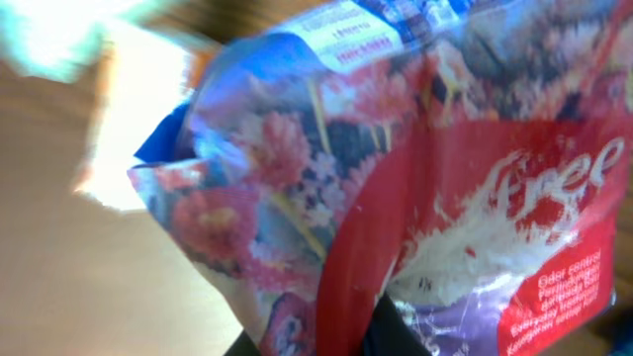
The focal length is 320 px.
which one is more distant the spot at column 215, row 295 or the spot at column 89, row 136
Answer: spot at column 215, row 295
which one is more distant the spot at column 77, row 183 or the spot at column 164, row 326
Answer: spot at column 164, row 326
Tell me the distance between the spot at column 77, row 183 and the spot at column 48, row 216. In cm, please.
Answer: 3.9
